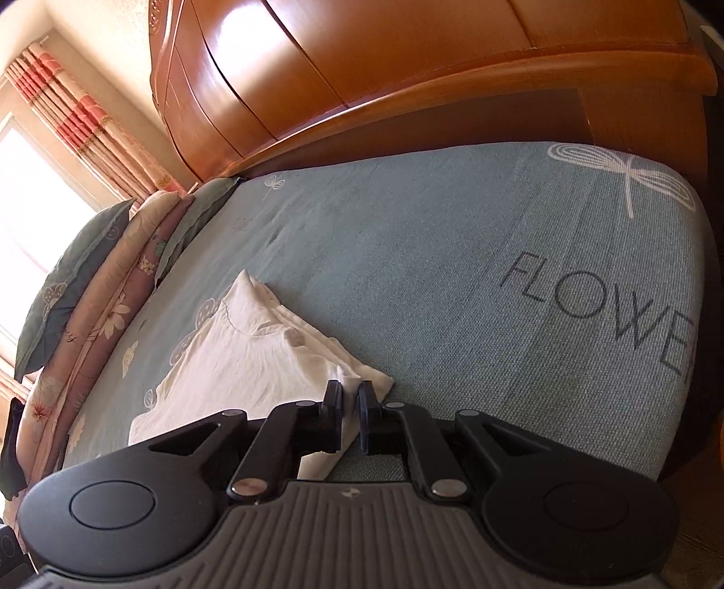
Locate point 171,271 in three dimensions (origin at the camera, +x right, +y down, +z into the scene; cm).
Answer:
(-49.9, -11.4, 84.8)

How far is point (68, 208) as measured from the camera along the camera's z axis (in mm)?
1823

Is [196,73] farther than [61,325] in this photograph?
No

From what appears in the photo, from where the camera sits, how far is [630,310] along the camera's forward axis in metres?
0.108

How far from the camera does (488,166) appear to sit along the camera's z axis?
226 mm

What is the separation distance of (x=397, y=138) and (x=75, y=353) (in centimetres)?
110.0

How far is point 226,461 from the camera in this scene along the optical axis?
6.8 cm

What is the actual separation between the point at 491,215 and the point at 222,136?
31.28 inches

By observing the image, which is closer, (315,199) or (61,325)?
(315,199)

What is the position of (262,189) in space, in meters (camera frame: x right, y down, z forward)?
(-0.178, -0.247, 0.639)

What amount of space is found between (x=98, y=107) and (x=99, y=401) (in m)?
2.211

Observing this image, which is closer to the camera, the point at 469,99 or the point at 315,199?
the point at 469,99

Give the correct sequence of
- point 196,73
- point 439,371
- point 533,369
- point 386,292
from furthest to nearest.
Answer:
point 196,73 → point 386,292 → point 439,371 → point 533,369

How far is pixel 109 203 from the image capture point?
1.931 metres

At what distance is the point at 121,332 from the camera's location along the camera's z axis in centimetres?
88.8

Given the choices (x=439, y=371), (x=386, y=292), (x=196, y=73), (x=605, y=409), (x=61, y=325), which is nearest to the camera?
(x=605, y=409)

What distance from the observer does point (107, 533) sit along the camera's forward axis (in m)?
0.034

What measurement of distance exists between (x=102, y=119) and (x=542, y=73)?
2.608m

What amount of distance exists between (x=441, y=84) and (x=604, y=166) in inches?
5.82

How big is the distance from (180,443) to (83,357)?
44.37 inches

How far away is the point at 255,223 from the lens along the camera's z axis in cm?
51.1

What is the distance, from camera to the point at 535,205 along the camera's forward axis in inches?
6.95

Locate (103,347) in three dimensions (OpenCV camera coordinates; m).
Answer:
(-0.784, 0.114, 0.865)
